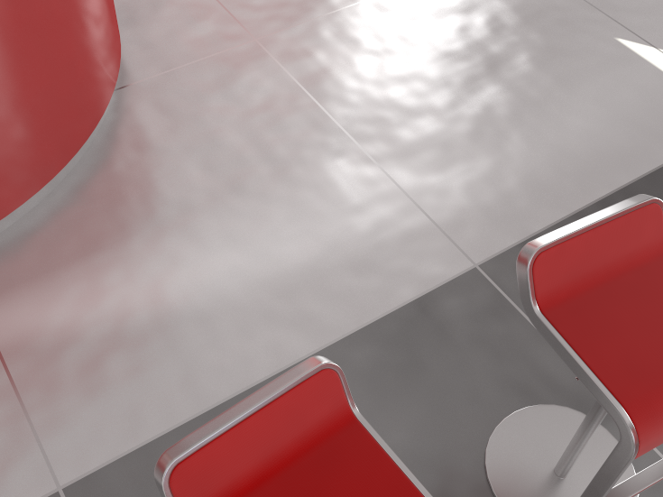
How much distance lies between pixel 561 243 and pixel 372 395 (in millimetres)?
910

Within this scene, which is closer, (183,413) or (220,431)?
(220,431)

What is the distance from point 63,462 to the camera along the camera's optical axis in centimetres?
225

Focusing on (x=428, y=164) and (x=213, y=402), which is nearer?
(x=213, y=402)

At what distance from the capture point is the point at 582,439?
2.12m

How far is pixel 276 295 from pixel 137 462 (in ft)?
2.30

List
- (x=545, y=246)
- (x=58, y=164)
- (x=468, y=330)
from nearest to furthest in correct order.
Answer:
1. (x=545, y=246)
2. (x=468, y=330)
3. (x=58, y=164)

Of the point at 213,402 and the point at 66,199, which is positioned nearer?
the point at 213,402

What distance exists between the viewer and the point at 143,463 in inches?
89.0

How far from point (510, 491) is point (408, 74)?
6.04ft

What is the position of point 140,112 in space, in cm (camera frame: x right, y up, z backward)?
(-78, 55, -320)

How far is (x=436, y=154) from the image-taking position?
10.2 feet

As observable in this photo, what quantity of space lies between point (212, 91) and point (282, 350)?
1291 millimetres

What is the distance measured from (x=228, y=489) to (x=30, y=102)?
1.63 meters

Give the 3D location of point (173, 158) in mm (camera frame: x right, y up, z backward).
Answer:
(-606, 346, -3036)

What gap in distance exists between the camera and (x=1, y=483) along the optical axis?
7.22ft

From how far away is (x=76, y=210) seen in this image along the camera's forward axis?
285 cm

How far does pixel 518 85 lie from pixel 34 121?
197cm

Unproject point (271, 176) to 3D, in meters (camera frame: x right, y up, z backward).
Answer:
(-0.22, 0.27, -3.00)

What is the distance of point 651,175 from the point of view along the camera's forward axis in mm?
3096

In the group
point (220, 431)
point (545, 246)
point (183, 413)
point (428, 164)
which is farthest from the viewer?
point (428, 164)

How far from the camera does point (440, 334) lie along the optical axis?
259 centimetres

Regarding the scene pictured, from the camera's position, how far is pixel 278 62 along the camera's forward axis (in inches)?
135
